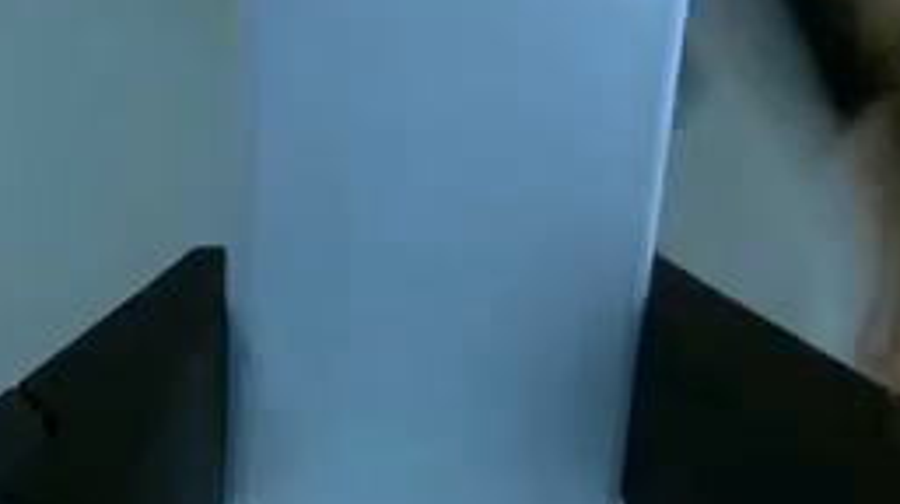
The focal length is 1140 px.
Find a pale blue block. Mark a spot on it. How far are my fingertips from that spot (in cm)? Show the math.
Where the fingertips would meet: at (410, 296), depth ≈ 11.0 cm
Pale blue block: at (453, 159), depth ≈ 8.9 cm
Ahead = object depth − fingertip depth = 8.9 − 11.0 = -2.1 cm
Right of the fingertips ≈ 0.1 cm
Down from the fingertips ≈ -1.4 cm
Straight-line distance = √(ahead² + right² + down²) = √((-2.1)² + 0.1² + (-1.4)²) = 2.5 cm
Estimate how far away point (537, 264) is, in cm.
8.9
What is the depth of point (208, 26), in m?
0.184
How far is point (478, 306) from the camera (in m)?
0.090
